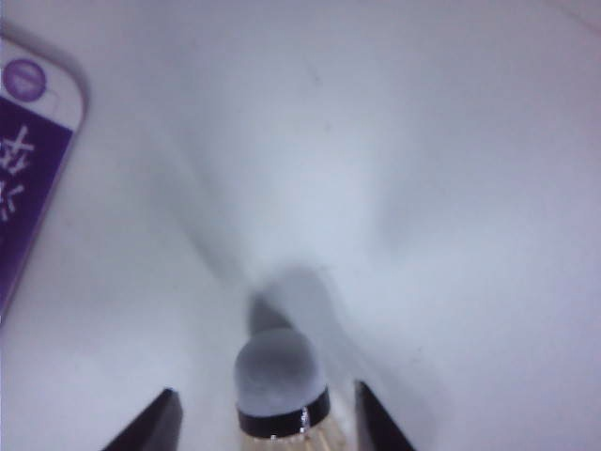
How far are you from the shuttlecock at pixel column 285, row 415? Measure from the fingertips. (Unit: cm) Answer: 2.1
